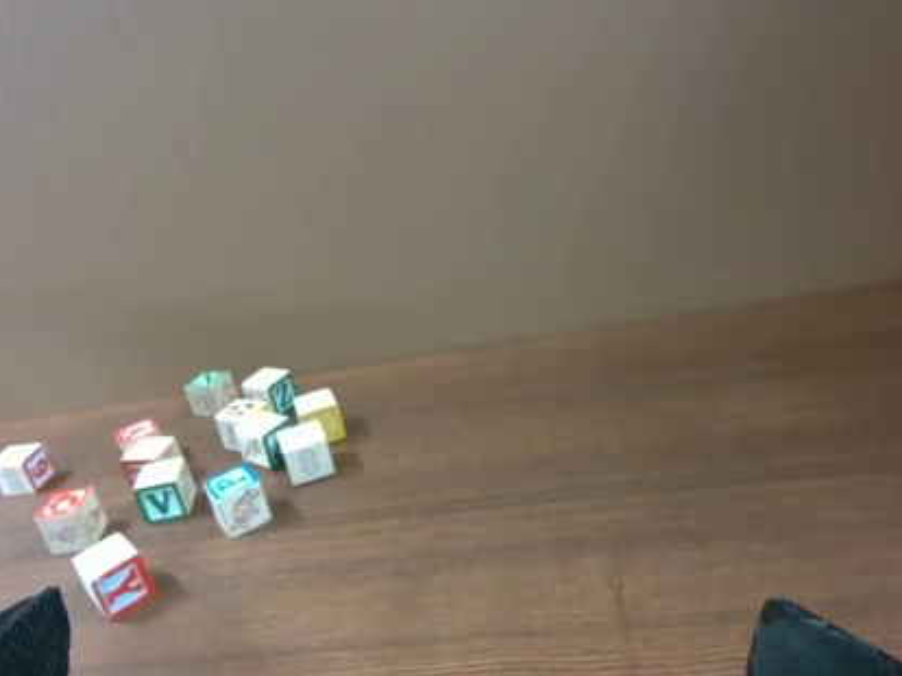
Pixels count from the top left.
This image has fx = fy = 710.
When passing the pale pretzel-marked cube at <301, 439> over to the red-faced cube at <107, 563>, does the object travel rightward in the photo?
no

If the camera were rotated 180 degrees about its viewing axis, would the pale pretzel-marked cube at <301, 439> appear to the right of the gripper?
yes

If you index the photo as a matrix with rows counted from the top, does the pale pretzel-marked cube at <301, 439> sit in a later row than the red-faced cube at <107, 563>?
no

